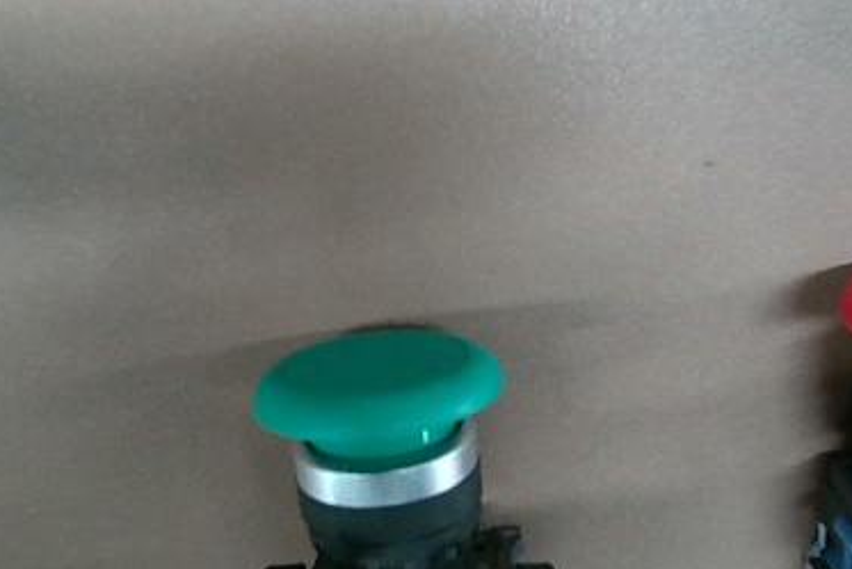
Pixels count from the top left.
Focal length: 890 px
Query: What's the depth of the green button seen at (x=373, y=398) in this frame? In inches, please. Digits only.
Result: 5.2
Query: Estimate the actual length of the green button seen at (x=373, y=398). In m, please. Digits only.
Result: 0.038
